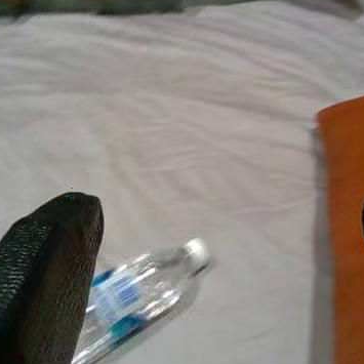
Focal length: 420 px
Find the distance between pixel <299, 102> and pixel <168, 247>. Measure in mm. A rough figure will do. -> 317
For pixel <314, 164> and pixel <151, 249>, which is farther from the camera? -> pixel <314, 164>
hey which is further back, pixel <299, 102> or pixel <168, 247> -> pixel <299, 102>
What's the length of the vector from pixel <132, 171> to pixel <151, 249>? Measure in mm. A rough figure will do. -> 130
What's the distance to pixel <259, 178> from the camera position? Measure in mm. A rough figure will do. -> 484
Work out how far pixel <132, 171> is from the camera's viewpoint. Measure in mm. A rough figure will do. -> 514
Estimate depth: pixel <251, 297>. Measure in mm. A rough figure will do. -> 363
